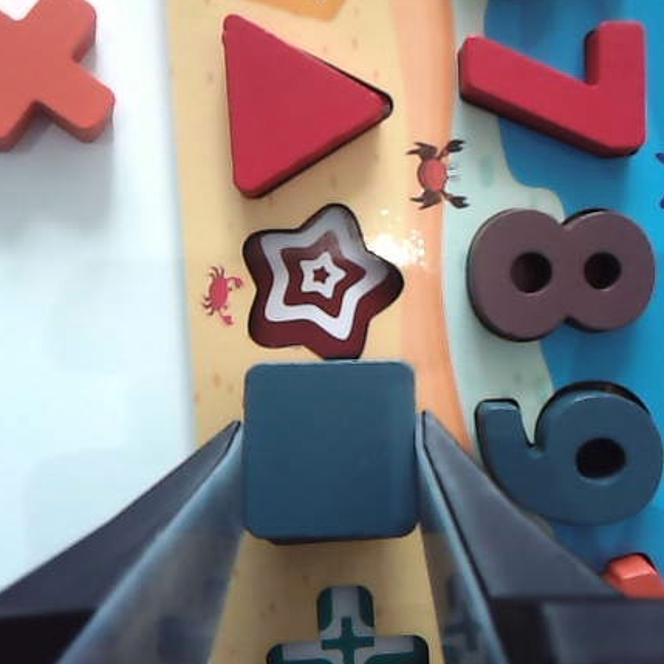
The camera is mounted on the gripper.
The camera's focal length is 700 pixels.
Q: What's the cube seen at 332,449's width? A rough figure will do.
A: Somewhere near 0.03 meters.
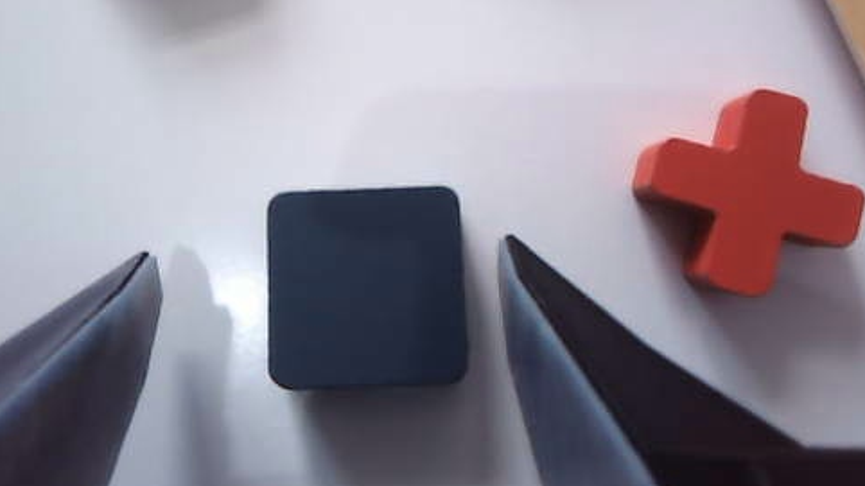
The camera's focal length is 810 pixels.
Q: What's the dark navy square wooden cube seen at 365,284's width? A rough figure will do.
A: Somewhere near 0.03 meters.
